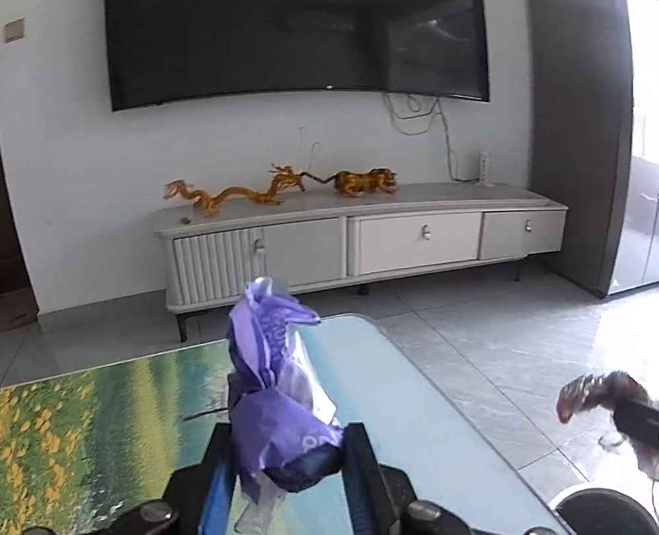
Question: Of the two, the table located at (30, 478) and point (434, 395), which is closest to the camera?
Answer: the table located at (30, 478)

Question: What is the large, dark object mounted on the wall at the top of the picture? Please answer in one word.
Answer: Television

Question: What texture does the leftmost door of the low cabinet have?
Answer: The leftmost door has a ribbed texture of vertical grooves.

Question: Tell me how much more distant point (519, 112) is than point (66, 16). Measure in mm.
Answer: 825mm

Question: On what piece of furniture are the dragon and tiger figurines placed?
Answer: The figurines are placed on top of the long, low cabinet against the wall.

